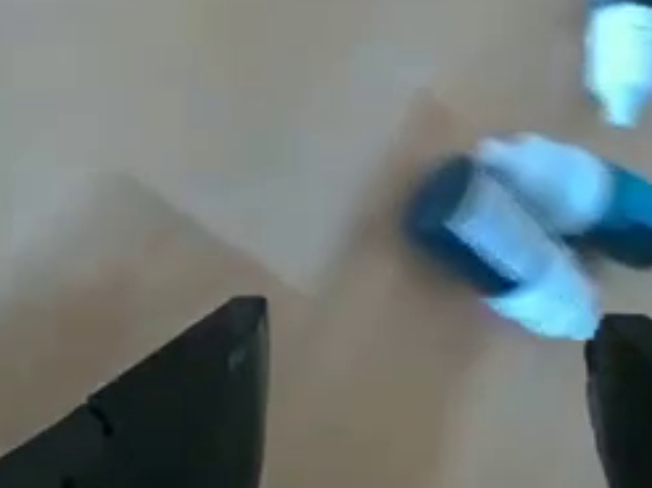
Operator: What distance is the spot at 640,399 from the camera at? Tell me briefly.
Robot: I'd say 91 millimetres.
Operator: If I'm looking through this camera, how far away is the spot at 370,383? Tell me briefly.
Robot: About 186 millimetres from the camera.
Operator: I want to know how far the spot at 505,418 is from the camera. Tell me briefly.
Robot: Roughly 205 millimetres.
Operator: I need to know: is the spot at 241,151 nearer the camera than the spot at 539,431 is? Return a boolean.
Robot: True
Operator: Between the spot at 539,431 and the spot at 360,246, how far is it? Tell me briefly.
Robot: approx 68 millimetres
